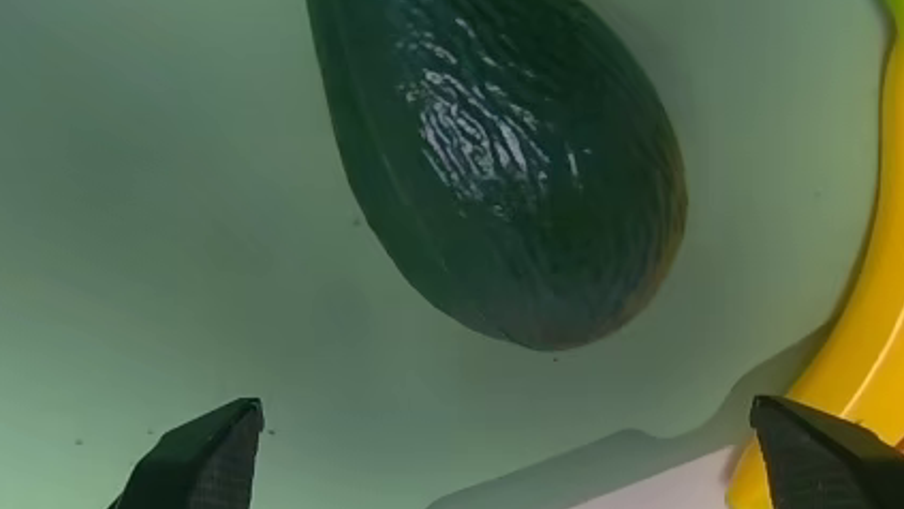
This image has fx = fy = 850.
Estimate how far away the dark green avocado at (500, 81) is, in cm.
15.4
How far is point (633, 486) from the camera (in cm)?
25.4
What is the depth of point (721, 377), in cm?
24.5
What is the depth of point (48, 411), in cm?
18.7
